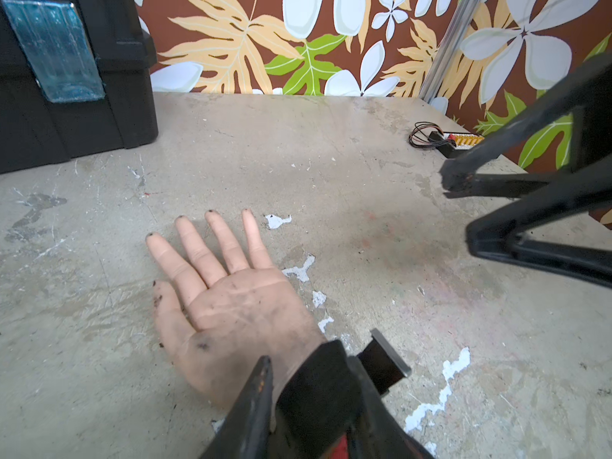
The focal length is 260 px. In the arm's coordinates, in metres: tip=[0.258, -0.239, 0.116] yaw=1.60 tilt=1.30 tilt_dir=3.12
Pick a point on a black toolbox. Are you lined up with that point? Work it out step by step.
Black toolbox: at (8, 129)
Spot straight below the gripper: (310, 370)
Offset right in the picture ~ -0.274 m
Offset up in the picture ~ 0.195 m
Picture right, in the arm's axes = (cos(yaw), sin(yaw)) = (cos(1.60), sin(1.60)) = (-0.029, 1.000)
Picture up, in the arm's axes = (-sin(yaw), cos(yaw)) = (-1.000, -0.029)
Move = offset right * picture right + offset up * picture up = -0.274 * (-0.029, 1.000) + 0.195 * (-1.000, -0.029) = (-0.187, -0.280) m
New position = tip + move = (0.258, -0.239) + (-0.187, -0.280) = (0.071, -0.519) m
Distance to move = sqrt((-0.187)**2 + (-0.280)**2) = 0.337 m
Lined up (within 0.02 m)? 0.337 >= 0.02, so no
